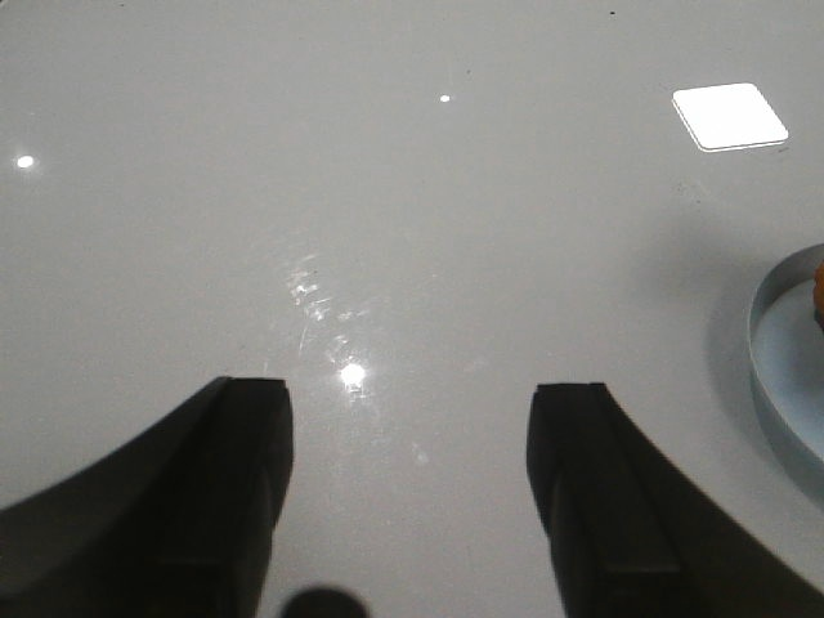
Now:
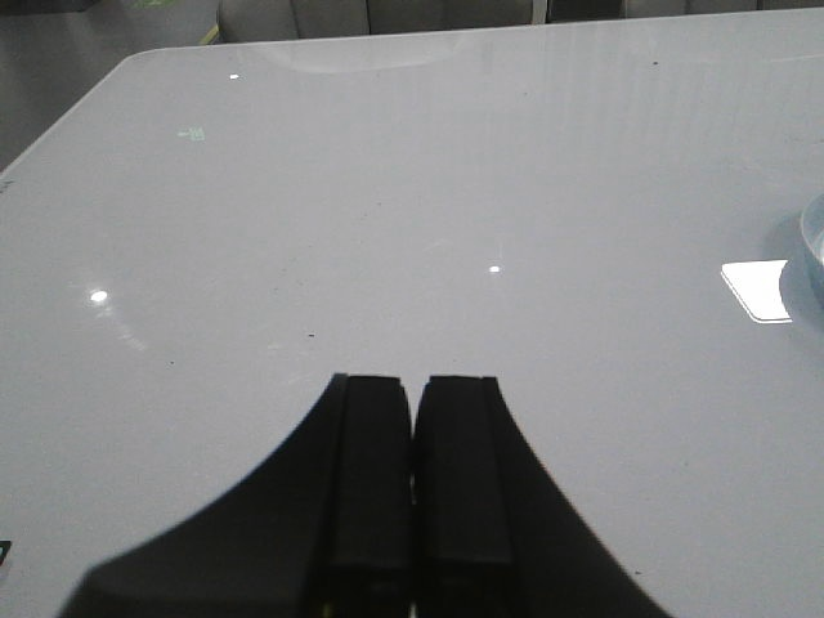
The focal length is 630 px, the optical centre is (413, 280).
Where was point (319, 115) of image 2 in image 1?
[239, 114]
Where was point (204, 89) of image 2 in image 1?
[98, 67]
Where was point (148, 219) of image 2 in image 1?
[62, 306]
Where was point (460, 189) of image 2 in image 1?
[402, 244]
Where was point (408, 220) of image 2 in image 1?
[350, 298]
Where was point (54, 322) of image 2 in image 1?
out of view
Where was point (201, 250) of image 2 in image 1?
[128, 356]
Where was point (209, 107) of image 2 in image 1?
[108, 101]
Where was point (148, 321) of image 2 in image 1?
hidden
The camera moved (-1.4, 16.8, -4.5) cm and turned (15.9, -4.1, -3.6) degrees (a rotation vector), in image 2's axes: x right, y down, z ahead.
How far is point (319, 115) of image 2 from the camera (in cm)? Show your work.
Same point in image 1: (239, 114)
Lens distortion: small
Corrected for the turn = (239, 114) rotated by (-15.9, 4.1, 3.6) degrees = (297, 285)
Disparity in y = 285 - 115 = 170 px
Pixels from centre = 285 - 280 = 5 px
Depth = (focal length · move down - pixels from centre · move ahead) / disparity = (630 · 16.8 - 5 · (-4.5)) / 170 = (10584 - (-22.5)) / 170 = 10606.5 / 170 = 62.4 cm
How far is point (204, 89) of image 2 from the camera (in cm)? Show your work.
Same point in image 1: (98, 67)
Lens distortion: small
Corrected for the turn = (98, 67) rotated by (-15.9, 4.1, 3.6) degrees = (175, 237)
Disparity in y = 237 - 89 = 148 px
Pixels from centre = 237 - 280 = -43 px
Depth = (focal length · move down - pixels from centre · move ahead) / disparity = (630 · 16.8 - (-43) · (-4.5)) / 148 = (10584 - 193.5) / 148 = 10390.5 / 148 = 70.2 cm
